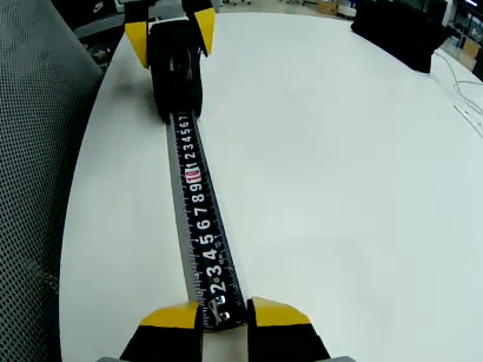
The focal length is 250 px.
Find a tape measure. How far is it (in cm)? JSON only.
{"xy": [212, 283], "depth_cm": 12.8}
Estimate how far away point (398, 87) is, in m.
0.297
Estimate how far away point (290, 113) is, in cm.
23.6
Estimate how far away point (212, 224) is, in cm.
15.3
